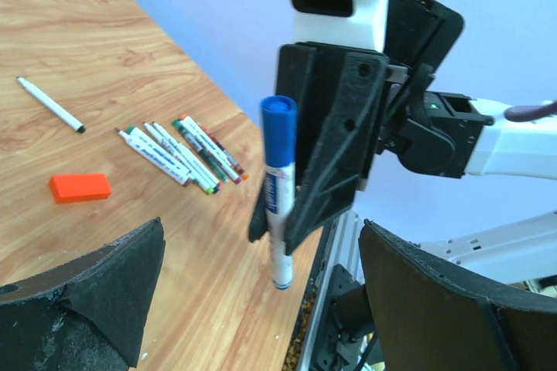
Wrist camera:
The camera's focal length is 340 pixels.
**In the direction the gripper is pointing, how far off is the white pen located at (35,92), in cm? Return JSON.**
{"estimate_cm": 22}

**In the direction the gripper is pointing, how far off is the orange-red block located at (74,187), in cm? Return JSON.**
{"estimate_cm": 12}

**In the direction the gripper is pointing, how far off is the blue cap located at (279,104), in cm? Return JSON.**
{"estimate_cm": 4}

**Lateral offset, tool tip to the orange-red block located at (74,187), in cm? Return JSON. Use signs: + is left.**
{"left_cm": 18}

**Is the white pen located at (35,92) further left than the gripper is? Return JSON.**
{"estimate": true}

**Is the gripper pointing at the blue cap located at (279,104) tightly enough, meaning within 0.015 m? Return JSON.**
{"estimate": false}

